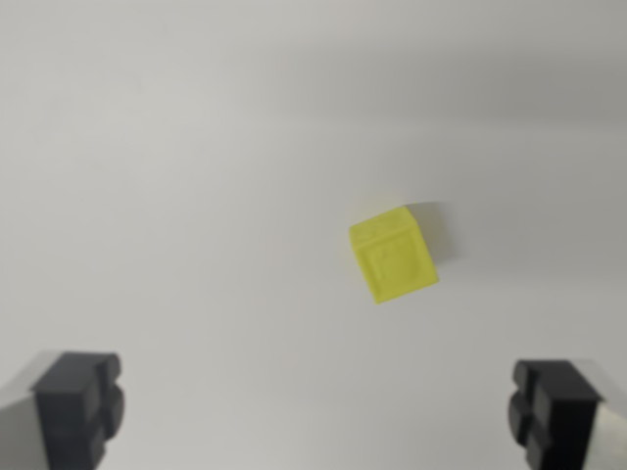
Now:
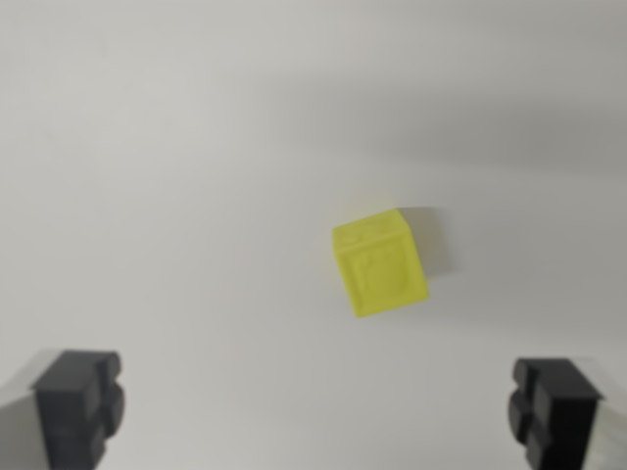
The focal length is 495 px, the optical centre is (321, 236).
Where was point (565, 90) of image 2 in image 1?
[546, 90]
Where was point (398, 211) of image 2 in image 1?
[405, 207]
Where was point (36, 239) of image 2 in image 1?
[90, 255]
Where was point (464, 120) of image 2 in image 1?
[458, 124]
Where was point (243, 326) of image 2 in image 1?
[275, 319]
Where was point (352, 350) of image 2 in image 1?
[373, 333]
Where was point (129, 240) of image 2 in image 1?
[171, 250]
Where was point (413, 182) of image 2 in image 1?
[417, 181]
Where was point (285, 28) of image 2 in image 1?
[296, 56]
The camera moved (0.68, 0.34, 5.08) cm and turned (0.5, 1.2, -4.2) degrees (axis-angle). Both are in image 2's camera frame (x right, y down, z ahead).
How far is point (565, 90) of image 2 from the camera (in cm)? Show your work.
Match in image 1: (546, 90)
Lens distortion: small
Corrected for the turn = (546, 90) rotated by (-0.5, -1.2, 4.2) degrees = (543, 112)
Disparity in x = 543 - 565 = -22 px
Pixels from centre = 543 - 321 = 222 px
Depth = (focal length * move right - pixels from centre * move ahead) / disparity = (495 * 0.68 - 222 * 5.08) / (-22) = (336.6 - 1127.76) / (-22) = -791.16 / (-22) = 36.0 cm
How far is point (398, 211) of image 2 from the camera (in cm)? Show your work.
Match in image 1: (405, 207)
Lens distortion: small
Corrected for the turn = (405, 207) rotated by (-0.5, -1.2, 4.2) degrees = (396, 217)
Disparity in y = 217 - 211 = 6 px, too small to triangulate
Estimated depth ~ 37.2 cm
